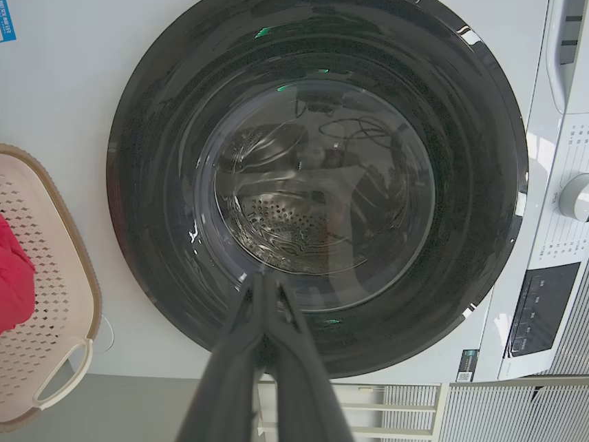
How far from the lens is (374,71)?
12.87 inches

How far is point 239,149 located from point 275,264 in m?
0.156

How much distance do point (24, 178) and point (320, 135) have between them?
33.7 cm

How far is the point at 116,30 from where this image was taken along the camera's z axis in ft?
1.038

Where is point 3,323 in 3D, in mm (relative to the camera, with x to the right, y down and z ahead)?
(-260, 92, 277)

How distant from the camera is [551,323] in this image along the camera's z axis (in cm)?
45.9

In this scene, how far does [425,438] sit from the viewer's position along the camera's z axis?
129.7 centimetres

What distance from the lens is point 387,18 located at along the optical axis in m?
0.293

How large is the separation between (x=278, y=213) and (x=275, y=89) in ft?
0.483

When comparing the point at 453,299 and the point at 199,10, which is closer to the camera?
the point at 199,10

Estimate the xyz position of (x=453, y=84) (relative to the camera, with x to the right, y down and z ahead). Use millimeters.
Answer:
(146, -126, 314)

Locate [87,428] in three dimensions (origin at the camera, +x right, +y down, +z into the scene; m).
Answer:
(-0.373, 0.375, 0.569)

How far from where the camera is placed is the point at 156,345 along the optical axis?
483 millimetres

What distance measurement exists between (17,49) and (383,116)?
397 millimetres

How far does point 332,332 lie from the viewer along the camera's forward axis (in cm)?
41.9

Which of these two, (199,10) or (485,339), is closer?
(199,10)

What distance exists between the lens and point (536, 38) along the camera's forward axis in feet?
1.030

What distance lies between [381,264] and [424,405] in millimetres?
1141

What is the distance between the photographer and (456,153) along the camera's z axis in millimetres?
343

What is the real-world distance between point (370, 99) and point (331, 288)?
0.757 ft
